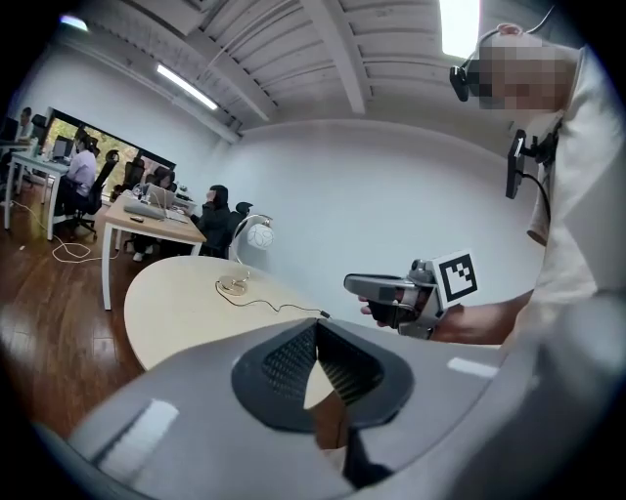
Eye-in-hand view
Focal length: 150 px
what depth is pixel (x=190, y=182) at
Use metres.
approximately 2.622 metres
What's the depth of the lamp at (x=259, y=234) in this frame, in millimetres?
approximately 633 millimetres
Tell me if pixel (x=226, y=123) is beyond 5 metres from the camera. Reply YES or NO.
NO
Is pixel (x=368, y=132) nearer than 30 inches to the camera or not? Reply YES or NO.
NO
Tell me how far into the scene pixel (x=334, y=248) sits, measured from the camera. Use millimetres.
approximately 1332 millimetres
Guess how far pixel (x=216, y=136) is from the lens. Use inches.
approximately 102.5 inches
